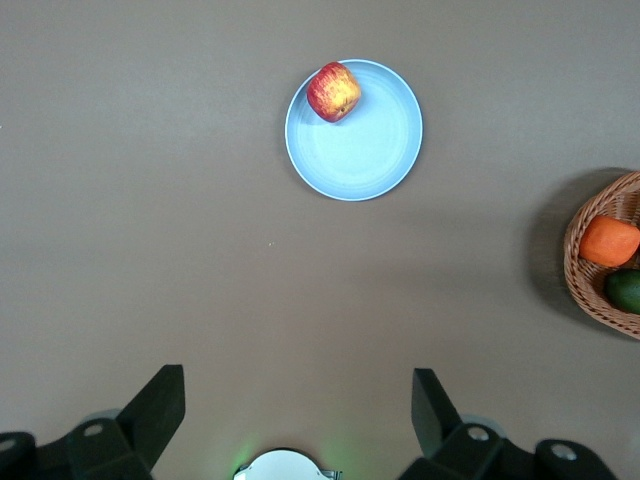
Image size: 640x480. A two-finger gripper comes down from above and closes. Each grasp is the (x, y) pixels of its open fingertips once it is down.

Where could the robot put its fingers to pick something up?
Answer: [[307, 114], [358, 72]]

